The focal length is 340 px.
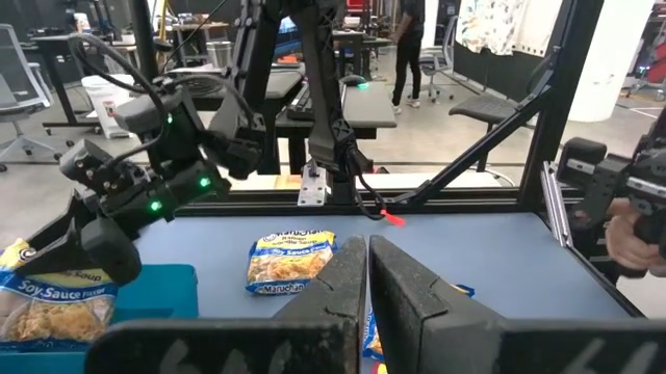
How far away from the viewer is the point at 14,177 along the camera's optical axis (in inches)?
105.14

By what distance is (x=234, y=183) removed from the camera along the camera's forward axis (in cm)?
73.1

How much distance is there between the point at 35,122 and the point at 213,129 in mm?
4641

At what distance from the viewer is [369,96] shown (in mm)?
1230

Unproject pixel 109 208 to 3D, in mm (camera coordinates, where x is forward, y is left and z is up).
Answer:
(306, 207, -17)

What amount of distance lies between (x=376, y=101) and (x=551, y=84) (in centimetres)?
68.2

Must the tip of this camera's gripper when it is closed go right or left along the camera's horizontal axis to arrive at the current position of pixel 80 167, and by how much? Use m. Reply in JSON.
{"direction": "left", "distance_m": 0.236}

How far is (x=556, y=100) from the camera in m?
0.54

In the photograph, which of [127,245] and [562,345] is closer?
[562,345]

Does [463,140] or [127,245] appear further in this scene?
[463,140]

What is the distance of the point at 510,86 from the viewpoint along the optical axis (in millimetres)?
4059

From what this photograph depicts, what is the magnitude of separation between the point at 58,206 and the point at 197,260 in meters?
2.43

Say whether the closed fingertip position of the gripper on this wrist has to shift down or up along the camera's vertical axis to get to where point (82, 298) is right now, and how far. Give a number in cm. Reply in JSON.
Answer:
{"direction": "down", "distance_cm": 8.0}

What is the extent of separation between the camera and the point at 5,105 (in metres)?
2.69

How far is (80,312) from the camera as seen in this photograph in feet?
0.99

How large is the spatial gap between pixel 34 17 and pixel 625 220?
15.807 ft

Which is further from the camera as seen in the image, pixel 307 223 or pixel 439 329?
pixel 307 223

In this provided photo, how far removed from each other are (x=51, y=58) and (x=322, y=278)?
449.5cm

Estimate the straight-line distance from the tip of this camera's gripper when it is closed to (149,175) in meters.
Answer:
0.30

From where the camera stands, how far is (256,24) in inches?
15.85

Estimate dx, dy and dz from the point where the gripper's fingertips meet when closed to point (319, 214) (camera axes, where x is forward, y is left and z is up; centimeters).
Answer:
(52.7, 4.0, -2.7)

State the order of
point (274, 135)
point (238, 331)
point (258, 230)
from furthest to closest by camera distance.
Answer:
1. point (274, 135)
2. point (258, 230)
3. point (238, 331)

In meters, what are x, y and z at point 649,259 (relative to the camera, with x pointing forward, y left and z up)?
(0.311, -0.293, -0.065)

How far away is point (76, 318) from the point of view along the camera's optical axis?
29.8 centimetres

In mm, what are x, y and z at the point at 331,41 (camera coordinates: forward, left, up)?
(495, 7, 220)

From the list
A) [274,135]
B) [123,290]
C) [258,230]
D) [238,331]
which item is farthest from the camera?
[274,135]

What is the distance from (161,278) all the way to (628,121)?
4.78 meters
